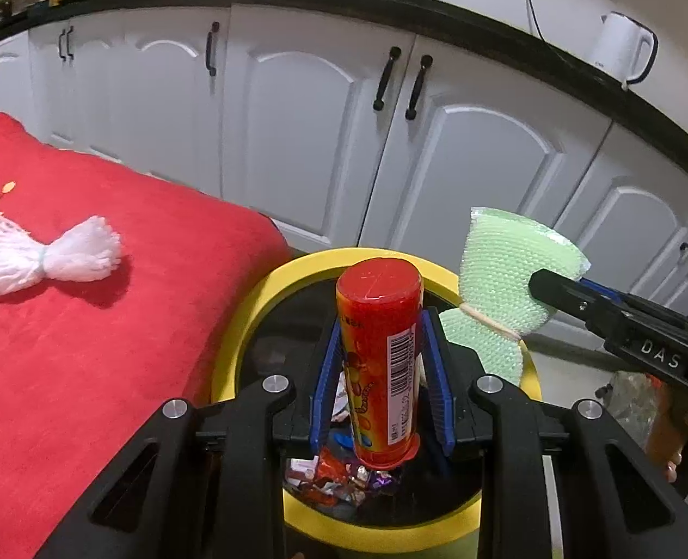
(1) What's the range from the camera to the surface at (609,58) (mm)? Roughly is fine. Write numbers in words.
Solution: Five hundred forty millimetres
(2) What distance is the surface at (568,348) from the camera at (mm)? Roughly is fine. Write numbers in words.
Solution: Eight hundred sixty-four millimetres
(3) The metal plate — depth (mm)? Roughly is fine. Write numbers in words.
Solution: Not in the image
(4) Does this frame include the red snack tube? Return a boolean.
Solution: True
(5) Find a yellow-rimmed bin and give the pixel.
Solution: (249,326)
